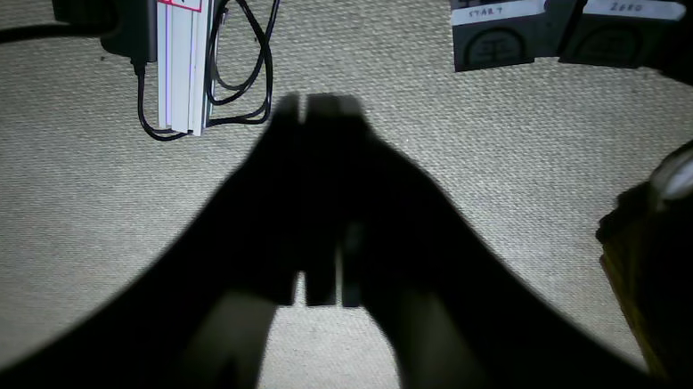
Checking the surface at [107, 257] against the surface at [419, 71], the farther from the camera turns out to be the surface at [107, 257].
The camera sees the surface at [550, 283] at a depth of 0.905 meters.
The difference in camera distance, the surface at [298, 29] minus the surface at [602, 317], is -0.372 meters.
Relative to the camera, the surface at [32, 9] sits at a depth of 0.638 meters.
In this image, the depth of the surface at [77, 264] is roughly 0.976 meters.
